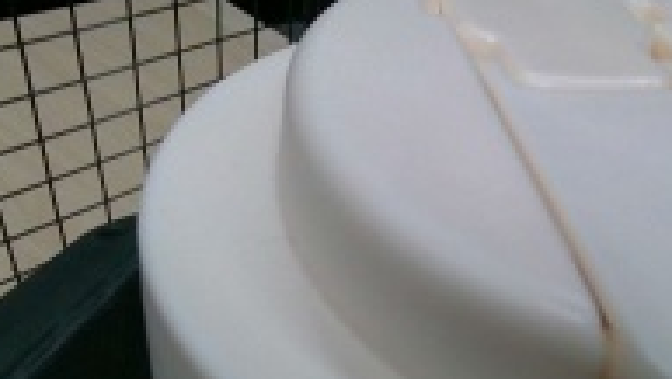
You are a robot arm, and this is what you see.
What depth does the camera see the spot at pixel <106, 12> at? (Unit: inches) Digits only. 19.1
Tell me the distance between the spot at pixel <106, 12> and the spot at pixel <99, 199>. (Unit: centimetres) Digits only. 18.3
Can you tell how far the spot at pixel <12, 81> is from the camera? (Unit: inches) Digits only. 16.3
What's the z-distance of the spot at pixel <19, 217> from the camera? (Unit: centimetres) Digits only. 33.3
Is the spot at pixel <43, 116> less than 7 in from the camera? no
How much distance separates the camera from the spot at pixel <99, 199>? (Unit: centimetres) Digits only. 34.3
